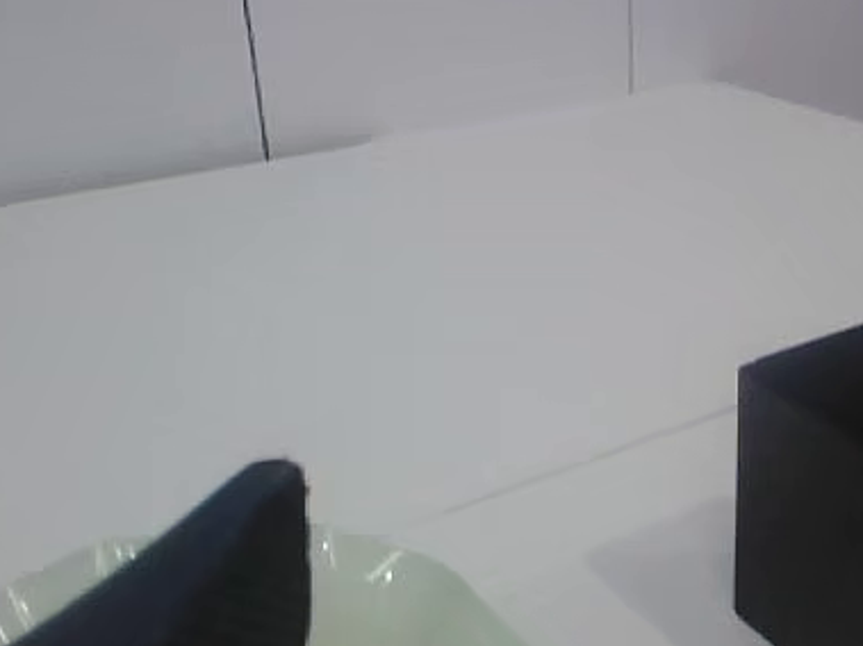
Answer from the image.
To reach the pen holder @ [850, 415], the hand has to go right.
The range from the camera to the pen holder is 37 centimetres.
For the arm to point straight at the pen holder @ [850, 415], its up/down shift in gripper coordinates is 11 centimetres down.
